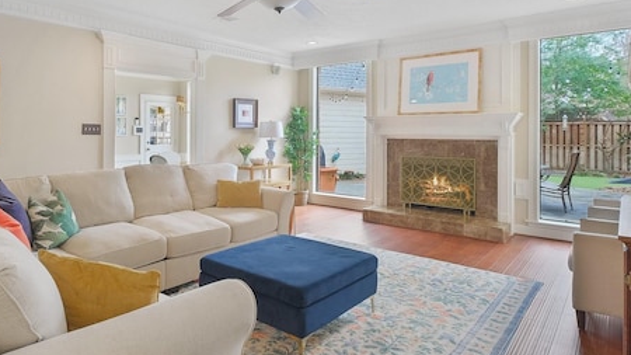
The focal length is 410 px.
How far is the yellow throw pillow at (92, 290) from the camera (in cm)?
127.4
